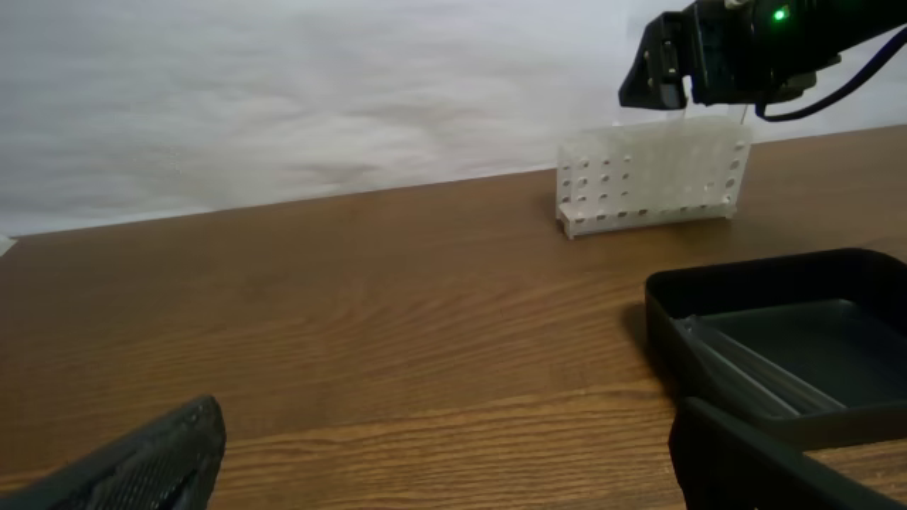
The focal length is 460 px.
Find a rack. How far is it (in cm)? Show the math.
Position in the image: (652, 179)
Edge pixels: (555, 184), (746, 158)
Size in pixels = √((746 − 555)² + (184 − 158)²) = 193 px
Physical size ≈ 18.8 cm
Depth = focal length × physical size / size in pixels = 460 × 18.8 / 193 = 44.8 cm
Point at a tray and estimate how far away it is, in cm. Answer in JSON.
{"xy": [709, 319], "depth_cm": 34.7}
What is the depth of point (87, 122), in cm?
56.2
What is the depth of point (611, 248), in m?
0.451
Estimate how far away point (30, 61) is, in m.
0.525
